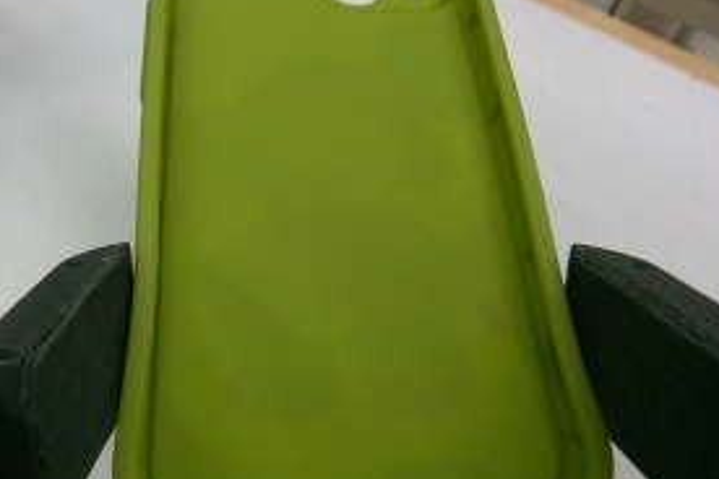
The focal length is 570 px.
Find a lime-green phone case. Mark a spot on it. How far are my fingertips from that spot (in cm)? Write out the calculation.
Where the fingertips would meet: pixel (342, 284), depth ≈ 11.2 cm
Lime-green phone case: pixel (358, 415), depth ≈ 8.2 cm
Ahead = object depth - fingertip depth = 8.2 - 11.2 = -3.0 cm
Right of the fingertips ≈ 0.0 cm
Down from the fingertips ≈ 1.7 cm
Straight-line distance = √(ahead² + right² + down²) = √((-3.0)² + 0.0² + 1.7²) = 3.4 cm
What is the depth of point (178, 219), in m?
0.093
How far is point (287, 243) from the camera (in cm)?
9.2
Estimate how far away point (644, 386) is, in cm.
7.4
